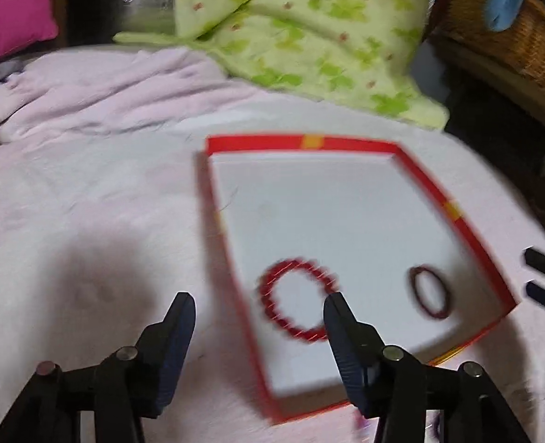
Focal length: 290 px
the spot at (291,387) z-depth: 151 mm
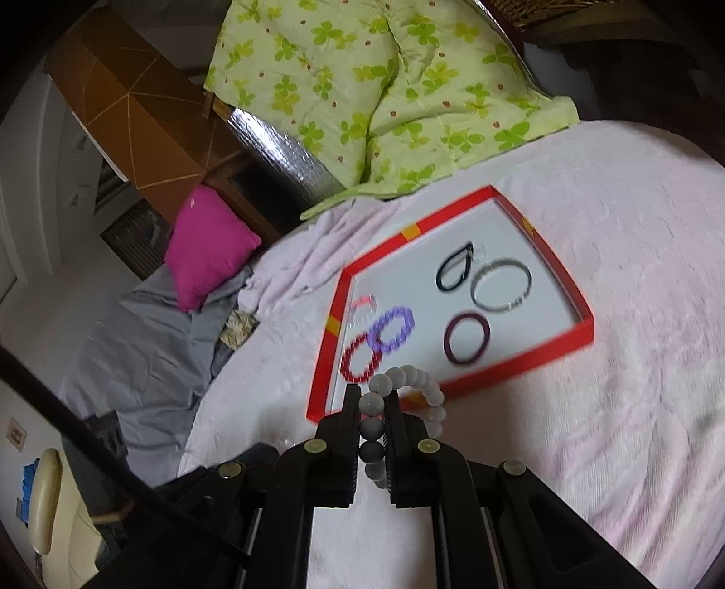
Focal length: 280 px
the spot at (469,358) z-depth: 219 mm
